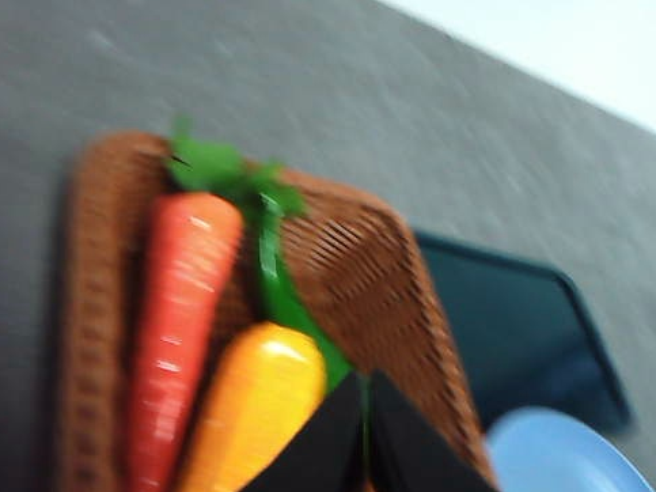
The basket seen at 363,265 is how far from the plate seen at 588,491?
[1] 0.397 m
[2] 0.228 m
=> [2] 0.228 m
What is the distance between the surface at 152,169 and the surface at 348,276, measured point to point?
[1] 0.139 m
[2] 0.359 m
[3] 0.224 m
=> [1] 0.139 m
How far from the surface at 655,457 is the surface at 617,298?
[1] 1.533 m
[2] 0.367 m
[3] 0.750 m
[4] 0.179 m
=> [4] 0.179 m
Can you tell how far the plate seen at 588,491 is from the camera?
[1] 1.185 m
[2] 0.708 m
[3] 0.423 m
[4] 1.983 m
=> [3] 0.423 m
how far is the surface at 147,292 from the surface at 489,487 in real life
[1] 0.153 m
[2] 0.230 m
[3] 0.519 m
[4] 0.346 m
=> [2] 0.230 m
